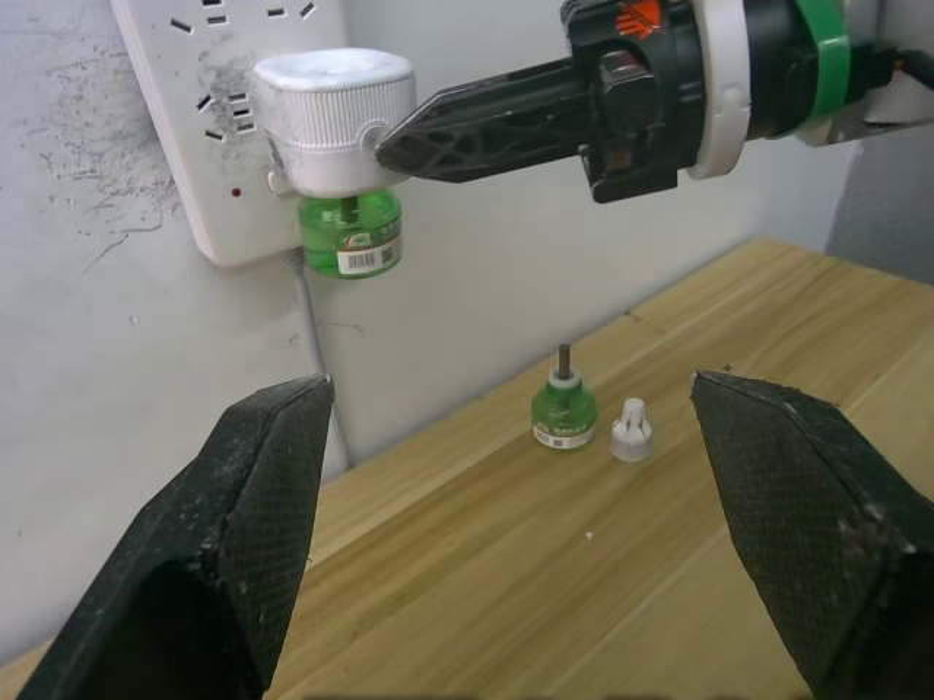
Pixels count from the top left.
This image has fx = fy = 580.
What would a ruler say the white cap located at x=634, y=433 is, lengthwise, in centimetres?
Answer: around 3.9 centimeters
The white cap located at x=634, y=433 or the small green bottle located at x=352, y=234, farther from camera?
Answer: That would be the white cap.
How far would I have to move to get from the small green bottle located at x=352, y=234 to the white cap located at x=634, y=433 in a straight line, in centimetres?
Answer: The distance is about 23.0 centimeters.
